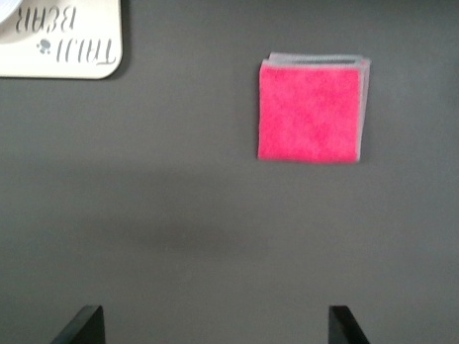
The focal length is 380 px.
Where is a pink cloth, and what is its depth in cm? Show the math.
Position in the image: (314, 96)
Endpoints: (312, 162), (315, 56)
Span in the image = √((315 - 312)² + (162 - 56)²) = 106 px
Real span ≈ 12.3 cm
Distance from the camera = focal length · real span / span in the image = 380 · 12.3 / 106 = 44.1 cm
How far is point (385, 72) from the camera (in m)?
0.438
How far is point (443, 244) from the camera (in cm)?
47.5
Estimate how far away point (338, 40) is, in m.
0.437
